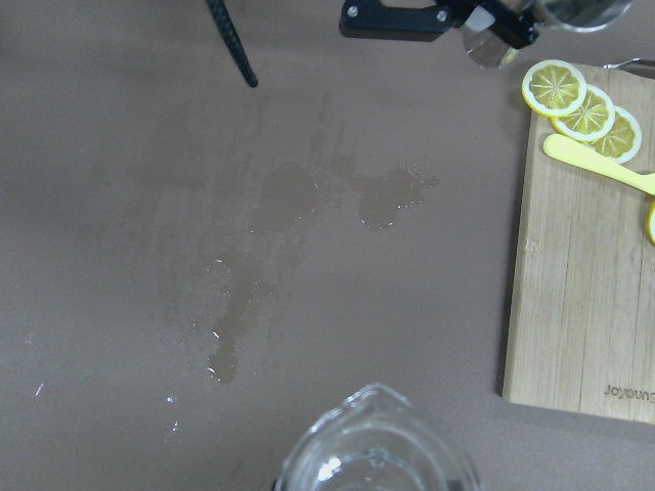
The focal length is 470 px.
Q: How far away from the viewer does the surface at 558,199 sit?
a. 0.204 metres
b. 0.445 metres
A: b
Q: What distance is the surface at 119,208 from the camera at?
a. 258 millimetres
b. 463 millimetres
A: b
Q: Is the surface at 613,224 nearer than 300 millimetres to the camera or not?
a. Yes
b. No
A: b
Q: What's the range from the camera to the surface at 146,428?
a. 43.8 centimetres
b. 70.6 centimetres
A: a
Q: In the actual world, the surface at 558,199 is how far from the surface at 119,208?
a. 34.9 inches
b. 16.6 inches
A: b
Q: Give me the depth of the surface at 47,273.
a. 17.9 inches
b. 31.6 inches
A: a
